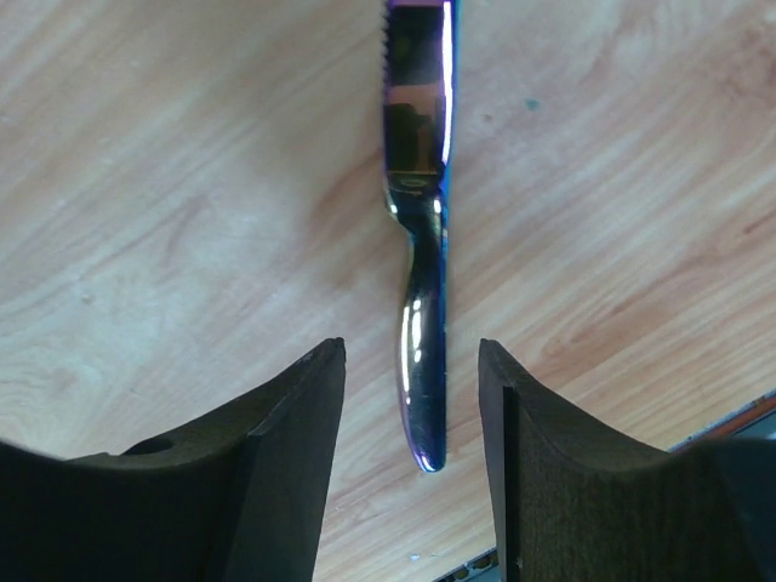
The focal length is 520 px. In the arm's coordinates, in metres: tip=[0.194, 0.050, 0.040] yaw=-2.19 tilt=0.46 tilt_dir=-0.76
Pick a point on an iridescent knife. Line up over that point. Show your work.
Iridescent knife: pixel (420, 397)
Where the gripper would land: (408, 319)
Offset right in the picture ~ 0.003 m
Offset up in the picture ~ -0.031 m
Picture right, in the arm's axes = (cos(yaw), sin(yaw)) = (cos(-2.19), sin(-2.19)) = (-0.580, -0.814)
Picture up, in the arm's axes = (-sin(yaw), cos(yaw)) = (0.814, -0.580)
Move = offset right * picture right + offset up * picture up = 0.003 * (-0.580, -0.814) + (-0.031) * (0.814, -0.580) = (-0.027, 0.016) m
Goal = tip + move = (0.194, 0.050) + (-0.027, 0.016) = (0.167, 0.066) m
Length of the move = sqrt((-0.027)**2 + 0.016**2) = 0.031 m
Lined up already (within 0.02 m)? 0.031 >= 0.02, so no
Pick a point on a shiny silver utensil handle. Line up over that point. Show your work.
Shiny silver utensil handle: pixel (423, 332)
Where the gripper would land: (408, 319)
Offset right in the picture ~ 0.005 m
Offset up in the picture ~ -0.005 m
Picture right, in the arm's axes = (cos(yaw), sin(yaw)) = (cos(-2.19), sin(-2.19)) = (-0.580, -0.814)
Picture up, in the arm's axes = (-sin(yaw), cos(yaw)) = (0.814, -0.580)
Move = offset right * picture right + offset up * picture up = 0.005 * (-0.580, -0.814) + (-0.005) * (0.814, -0.580) = (-0.007, -0.001) m
Goal = tip + move = (0.194, 0.050) + (-0.007, -0.001) = (0.187, 0.049) m
Length of the move = sqrt((-0.007)**2 + (-0.001)**2) = 0.007 m
Lined up already (within 0.02 m)? 0.007 < 0.02, so yes
